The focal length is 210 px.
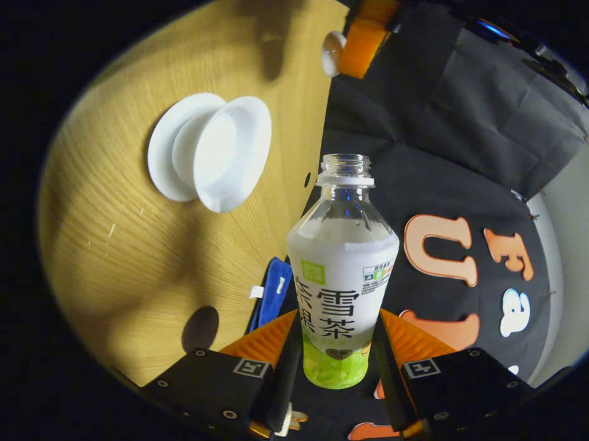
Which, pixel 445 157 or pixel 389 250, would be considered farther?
pixel 445 157

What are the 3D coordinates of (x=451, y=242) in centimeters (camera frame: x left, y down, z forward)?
(-53.6, 8.6, 54.9)

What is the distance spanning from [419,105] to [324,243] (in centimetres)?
92.6

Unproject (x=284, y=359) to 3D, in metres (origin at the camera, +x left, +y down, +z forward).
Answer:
(0.009, 0.075, 0.077)

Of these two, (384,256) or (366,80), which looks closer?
(384,256)

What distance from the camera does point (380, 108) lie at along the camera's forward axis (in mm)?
680

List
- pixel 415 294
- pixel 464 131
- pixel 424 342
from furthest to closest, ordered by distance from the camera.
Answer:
pixel 464 131
pixel 415 294
pixel 424 342

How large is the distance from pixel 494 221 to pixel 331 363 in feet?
3.281

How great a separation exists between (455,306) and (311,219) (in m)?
0.638

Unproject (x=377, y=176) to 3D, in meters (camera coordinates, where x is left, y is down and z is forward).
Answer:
(-0.313, -0.194, 0.718)

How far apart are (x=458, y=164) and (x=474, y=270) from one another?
626 millimetres

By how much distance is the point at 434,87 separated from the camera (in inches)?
20.53

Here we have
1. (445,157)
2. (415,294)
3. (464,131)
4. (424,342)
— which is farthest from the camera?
(445,157)

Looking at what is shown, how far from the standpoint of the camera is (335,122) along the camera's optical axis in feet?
2.559

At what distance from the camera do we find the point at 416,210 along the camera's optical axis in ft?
2.066

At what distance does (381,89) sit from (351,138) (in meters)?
0.295

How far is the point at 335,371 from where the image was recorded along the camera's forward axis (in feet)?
0.332

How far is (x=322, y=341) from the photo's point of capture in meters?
0.098

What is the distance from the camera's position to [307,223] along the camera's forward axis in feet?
0.304

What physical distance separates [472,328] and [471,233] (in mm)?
415

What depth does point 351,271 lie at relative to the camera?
3.01 inches

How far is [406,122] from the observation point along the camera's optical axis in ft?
2.259

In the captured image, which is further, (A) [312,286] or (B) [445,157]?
(B) [445,157]
